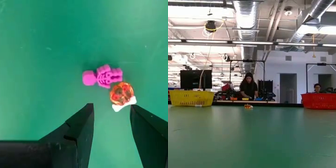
Compute the distance between the fingertips and the pink skeleton seen at <101, 76>.
[1] 10.3 cm
[2] 3.0 cm
[3] 4.6 cm
[4] 6.9 cm
[2]
How far are the tips of the gripper jaws from the orange pumpkin seen at <121, 92>? (in cm)
2.1 cm
What about the white bone seen at <123, 105>, within 3 cm of the jaw tips?
[1] Yes
[2] No
[1]
